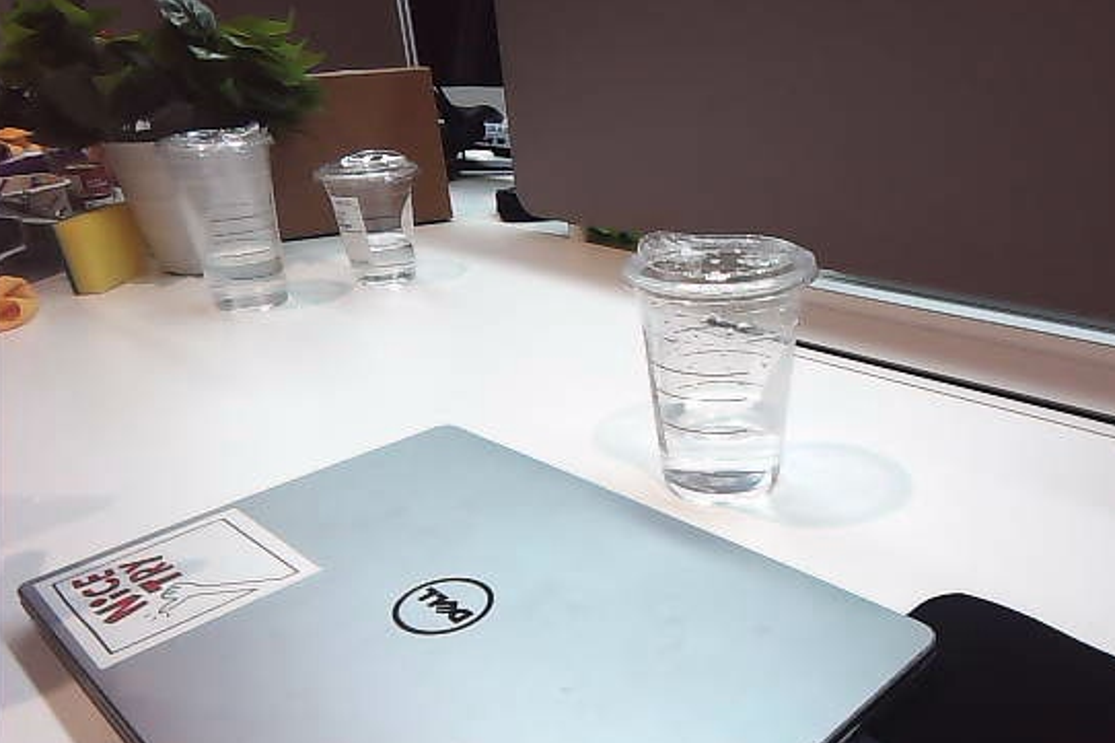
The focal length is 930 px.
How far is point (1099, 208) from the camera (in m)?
0.641
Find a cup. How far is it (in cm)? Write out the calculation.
Location: (716, 369)
Edge pixels: (715, 499), (723, 236)
Span in the image = sqrt((723 - 715)^2 + (499 - 236)^2) = 263 px
Real span ≈ 13.6 cm
Depth = focal length * real span / span in the image = 930 * 13.6 / 263 = 48.1 cm
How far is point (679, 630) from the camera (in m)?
0.359
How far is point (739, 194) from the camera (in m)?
0.862
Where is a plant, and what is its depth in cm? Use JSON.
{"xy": [155, 79], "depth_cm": 90.3}
